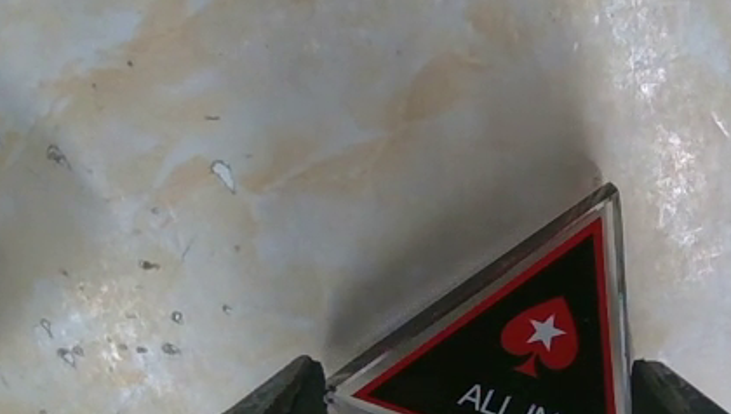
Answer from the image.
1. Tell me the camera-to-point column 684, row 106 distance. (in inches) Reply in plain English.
Point column 684, row 106 sits about 5.3 in away.
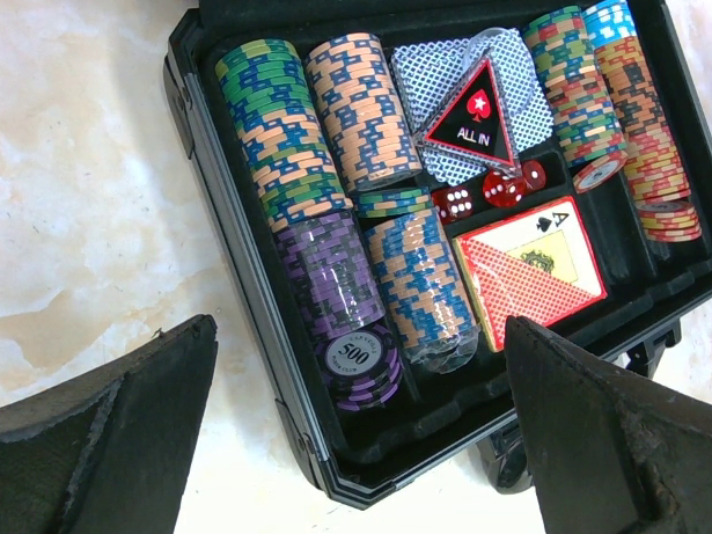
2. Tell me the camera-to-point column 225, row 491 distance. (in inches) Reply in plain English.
Point column 225, row 491 sits about 9.0 in away.
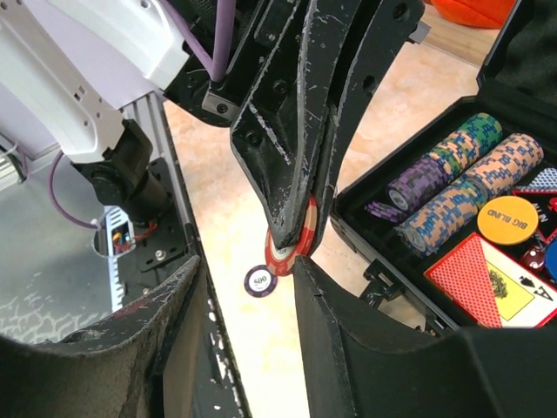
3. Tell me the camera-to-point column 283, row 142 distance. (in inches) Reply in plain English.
Point column 283, row 142 sits about 7.0 in away.
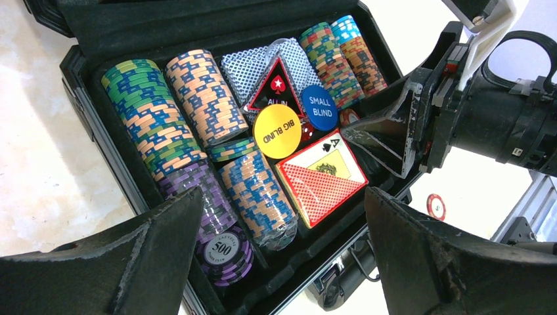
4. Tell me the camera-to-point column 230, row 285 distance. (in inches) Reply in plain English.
Point column 230, row 285 sits about 7.8 in away.
